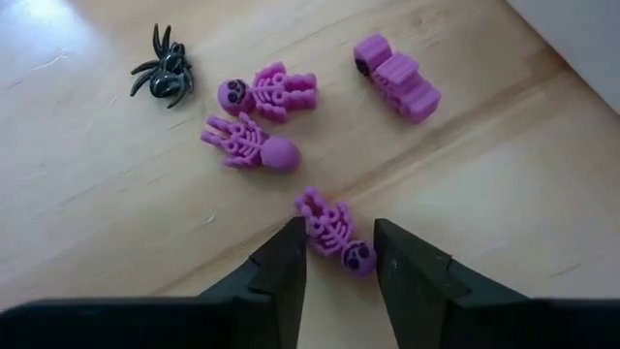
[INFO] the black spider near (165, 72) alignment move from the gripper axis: 6.7 centimetres left / 5.2 centimetres up
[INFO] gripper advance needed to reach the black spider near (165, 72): 3.0 centimetres
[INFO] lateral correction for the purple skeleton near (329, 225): 0.4 centimetres left
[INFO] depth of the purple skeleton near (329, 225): 10.6 centimetres
